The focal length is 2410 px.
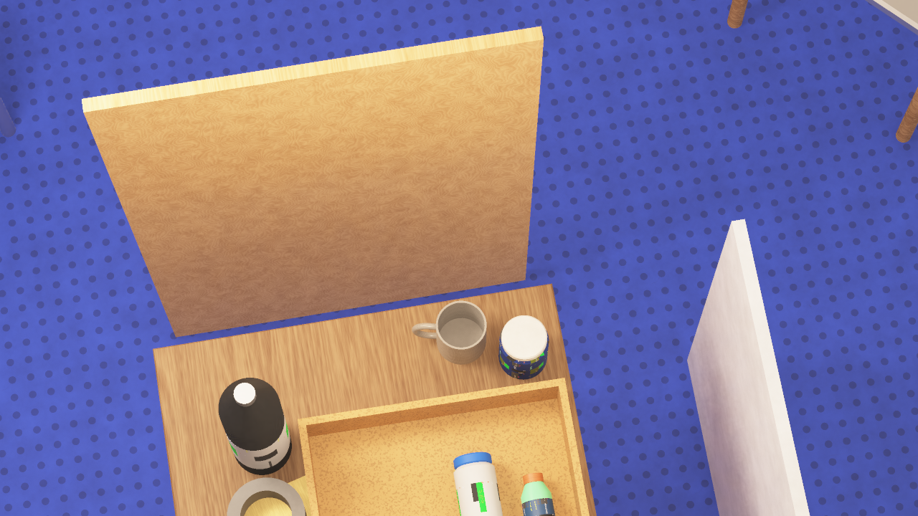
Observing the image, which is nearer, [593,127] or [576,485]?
[576,485]

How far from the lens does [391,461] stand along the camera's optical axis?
11.864ft

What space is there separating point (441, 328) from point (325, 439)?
0.805ft

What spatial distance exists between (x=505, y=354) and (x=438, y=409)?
0.132 metres

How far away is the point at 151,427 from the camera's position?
4290 millimetres

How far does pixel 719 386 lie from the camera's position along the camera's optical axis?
13.077 ft

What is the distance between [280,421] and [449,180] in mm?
564

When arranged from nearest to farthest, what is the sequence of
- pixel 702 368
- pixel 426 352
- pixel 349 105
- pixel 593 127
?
pixel 349 105
pixel 426 352
pixel 702 368
pixel 593 127

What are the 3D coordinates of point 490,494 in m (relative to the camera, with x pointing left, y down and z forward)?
(-0.046, 0.347, 3.542)

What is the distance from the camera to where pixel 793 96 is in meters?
4.482

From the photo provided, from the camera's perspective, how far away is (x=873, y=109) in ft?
14.678

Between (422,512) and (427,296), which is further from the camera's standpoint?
(427,296)

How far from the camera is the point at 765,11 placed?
14.882 ft

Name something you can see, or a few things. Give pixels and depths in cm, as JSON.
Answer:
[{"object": "jar", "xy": [523, 347], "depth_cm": 355.8}, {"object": "mug", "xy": [457, 332], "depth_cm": 367.8}]

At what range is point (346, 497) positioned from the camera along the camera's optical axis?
3.600 meters

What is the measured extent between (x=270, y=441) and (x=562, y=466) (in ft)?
1.501

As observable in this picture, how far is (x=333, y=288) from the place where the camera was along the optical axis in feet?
13.870

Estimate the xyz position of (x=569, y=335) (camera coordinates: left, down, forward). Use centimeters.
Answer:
(-19.8, 13.9, 434.1)
